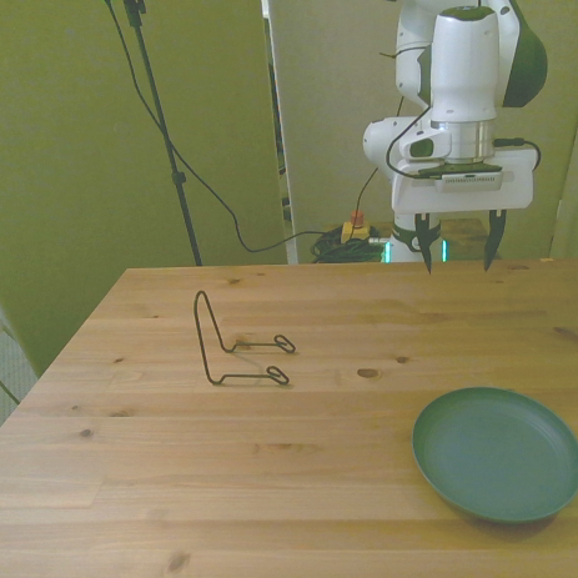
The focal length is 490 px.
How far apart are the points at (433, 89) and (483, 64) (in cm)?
6.8
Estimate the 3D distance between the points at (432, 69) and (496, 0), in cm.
22.0
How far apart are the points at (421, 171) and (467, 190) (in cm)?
7.2
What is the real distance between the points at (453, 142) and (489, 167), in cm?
7.0
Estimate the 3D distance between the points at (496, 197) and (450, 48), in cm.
20.6
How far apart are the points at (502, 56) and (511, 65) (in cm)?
1.7
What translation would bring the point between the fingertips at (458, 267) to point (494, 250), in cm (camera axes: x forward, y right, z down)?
-2.8, 4.8, -2.4
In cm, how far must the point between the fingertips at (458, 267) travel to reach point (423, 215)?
10.6
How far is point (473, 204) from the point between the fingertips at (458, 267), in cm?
10.7
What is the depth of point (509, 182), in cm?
67.6
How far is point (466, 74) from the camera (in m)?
0.596
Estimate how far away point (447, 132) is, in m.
0.634
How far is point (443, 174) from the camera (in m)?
0.676
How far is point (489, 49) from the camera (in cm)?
58.9
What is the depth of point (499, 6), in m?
0.727
